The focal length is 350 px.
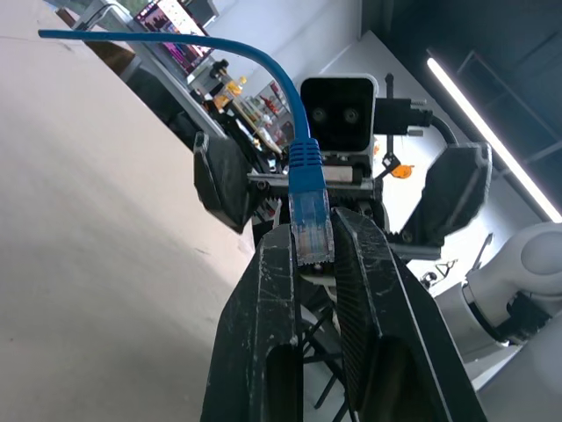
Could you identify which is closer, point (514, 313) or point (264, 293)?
point (264, 293)

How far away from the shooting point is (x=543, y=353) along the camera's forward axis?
0.816 ft

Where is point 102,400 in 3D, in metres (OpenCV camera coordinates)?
(-0.081, 0.086, 0.154)

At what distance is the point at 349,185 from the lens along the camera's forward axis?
0.583 ft

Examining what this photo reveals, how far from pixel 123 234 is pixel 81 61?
12.31 inches

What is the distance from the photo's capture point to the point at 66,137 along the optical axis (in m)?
0.290

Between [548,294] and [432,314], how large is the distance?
27.5cm

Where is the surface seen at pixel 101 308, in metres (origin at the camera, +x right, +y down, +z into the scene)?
(-0.101, 0.055, 0.193)

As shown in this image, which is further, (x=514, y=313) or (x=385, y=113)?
(x=514, y=313)

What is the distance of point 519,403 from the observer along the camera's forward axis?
0.249 meters

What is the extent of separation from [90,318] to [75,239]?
0.059m

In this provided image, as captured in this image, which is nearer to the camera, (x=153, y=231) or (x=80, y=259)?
(x=80, y=259)

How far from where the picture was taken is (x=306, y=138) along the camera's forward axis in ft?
0.366

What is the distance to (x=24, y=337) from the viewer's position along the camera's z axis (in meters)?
0.145

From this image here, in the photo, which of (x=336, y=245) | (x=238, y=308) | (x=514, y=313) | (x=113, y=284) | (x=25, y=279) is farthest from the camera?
(x=514, y=313)

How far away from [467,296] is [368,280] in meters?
0.288

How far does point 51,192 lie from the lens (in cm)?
22.7

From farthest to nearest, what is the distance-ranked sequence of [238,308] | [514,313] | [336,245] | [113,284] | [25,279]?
[514,313] > [113,284] > [25,279] > [336,245] > [238,308]

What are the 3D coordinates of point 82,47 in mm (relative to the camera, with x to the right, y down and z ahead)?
(-286, -236, 497)

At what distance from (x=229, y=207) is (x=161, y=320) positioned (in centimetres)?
12.3

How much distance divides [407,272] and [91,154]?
0.314 meters

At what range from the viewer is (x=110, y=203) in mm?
276

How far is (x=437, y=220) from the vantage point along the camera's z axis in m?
0.140
